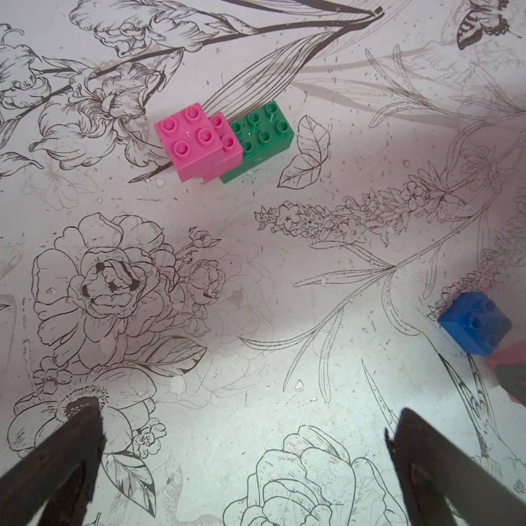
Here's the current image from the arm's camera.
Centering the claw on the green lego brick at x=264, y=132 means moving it 1 centimeter to the right and 7 centimeters up.
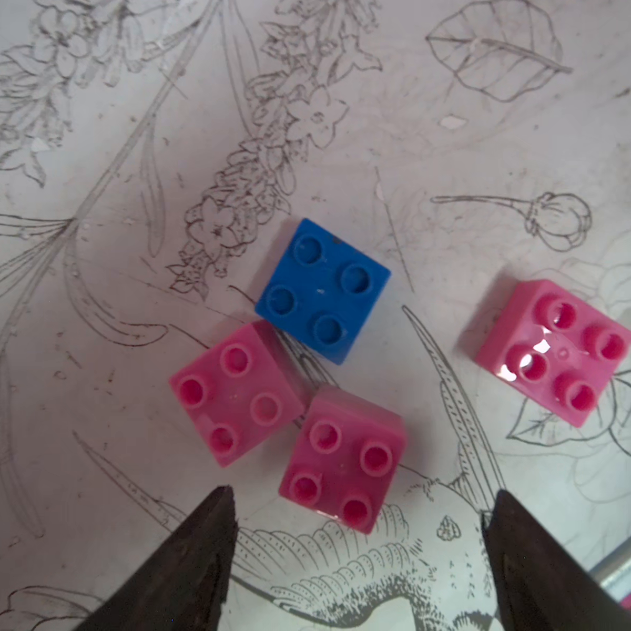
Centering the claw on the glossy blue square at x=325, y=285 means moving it 1 centimeter to the left and 5 centimeters up.
